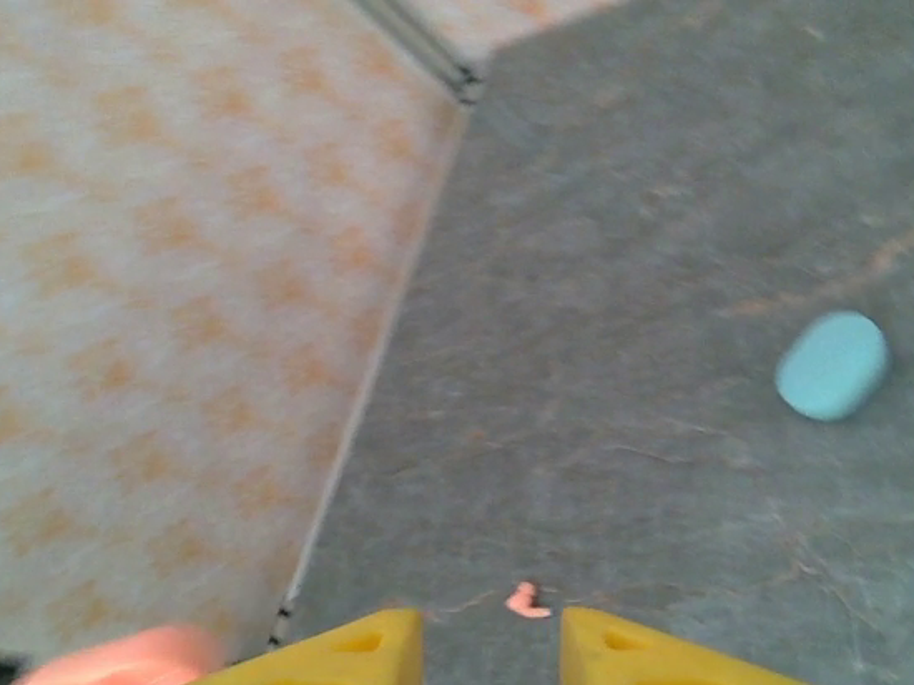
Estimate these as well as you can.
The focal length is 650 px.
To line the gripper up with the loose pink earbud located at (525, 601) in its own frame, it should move 2.4cm to the right and 25.1cm down.
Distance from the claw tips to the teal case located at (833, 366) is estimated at 31.4cm.
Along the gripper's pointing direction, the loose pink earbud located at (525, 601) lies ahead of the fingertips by 27.1cm.
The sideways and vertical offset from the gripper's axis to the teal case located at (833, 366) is 18.2cm to the right and 6.5cm down.
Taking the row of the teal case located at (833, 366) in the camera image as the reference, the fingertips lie below it.
